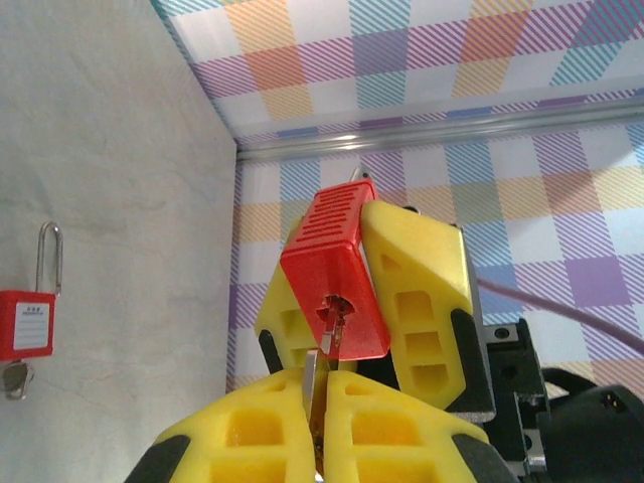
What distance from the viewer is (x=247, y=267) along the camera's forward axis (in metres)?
0.805

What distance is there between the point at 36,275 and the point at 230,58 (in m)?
0.479

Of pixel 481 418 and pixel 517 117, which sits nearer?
pixel 481 418

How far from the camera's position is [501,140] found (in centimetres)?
81.2

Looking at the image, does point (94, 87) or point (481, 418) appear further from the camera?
point (94, 87)

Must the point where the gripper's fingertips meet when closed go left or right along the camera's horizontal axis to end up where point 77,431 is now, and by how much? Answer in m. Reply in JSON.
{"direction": "left", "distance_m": 0.200}

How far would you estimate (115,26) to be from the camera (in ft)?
1.398

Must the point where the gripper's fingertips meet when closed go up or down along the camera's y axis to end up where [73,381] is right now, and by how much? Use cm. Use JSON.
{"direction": "down", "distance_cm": 8.1}

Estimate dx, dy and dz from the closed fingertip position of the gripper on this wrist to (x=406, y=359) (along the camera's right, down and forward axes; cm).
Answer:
(2.6, -0.1, 2.3)

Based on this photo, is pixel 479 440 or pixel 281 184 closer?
pixel 479 440

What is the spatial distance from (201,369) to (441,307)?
0.526 meters

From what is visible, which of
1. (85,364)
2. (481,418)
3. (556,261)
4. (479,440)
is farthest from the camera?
(556,261)

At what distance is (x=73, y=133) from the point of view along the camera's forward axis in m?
0.351

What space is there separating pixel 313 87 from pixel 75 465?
63.9cm

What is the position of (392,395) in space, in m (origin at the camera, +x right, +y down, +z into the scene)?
(0.015, 0.029, 0.076)

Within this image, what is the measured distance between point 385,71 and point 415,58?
53 mm

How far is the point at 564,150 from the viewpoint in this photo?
0.781m

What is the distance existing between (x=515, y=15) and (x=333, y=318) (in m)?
0.667

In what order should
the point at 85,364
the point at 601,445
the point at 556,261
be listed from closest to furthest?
1. the point at 601,445
2. the point at 85,364
3. the point at 556,261

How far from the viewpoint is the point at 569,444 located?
0.584 feet

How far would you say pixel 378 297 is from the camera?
0.372ft

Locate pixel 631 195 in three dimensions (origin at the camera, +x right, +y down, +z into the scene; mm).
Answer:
(589, -88, 730)

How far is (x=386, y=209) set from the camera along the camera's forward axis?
0.115 m

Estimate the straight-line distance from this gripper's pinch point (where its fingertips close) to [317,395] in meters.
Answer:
0.017

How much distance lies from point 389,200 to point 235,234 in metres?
0.328

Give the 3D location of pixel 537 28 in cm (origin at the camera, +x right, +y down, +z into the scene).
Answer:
(34.4, -33.3, 60.8)

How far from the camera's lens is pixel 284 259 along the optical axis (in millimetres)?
106
